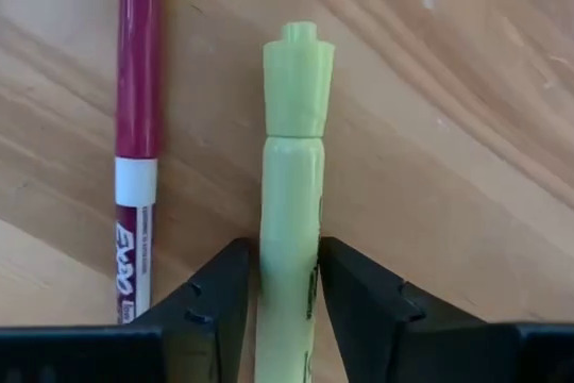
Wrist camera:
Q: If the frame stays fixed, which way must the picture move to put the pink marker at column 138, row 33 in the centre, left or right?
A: Right
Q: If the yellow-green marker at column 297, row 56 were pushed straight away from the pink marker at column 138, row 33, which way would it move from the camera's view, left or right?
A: Right
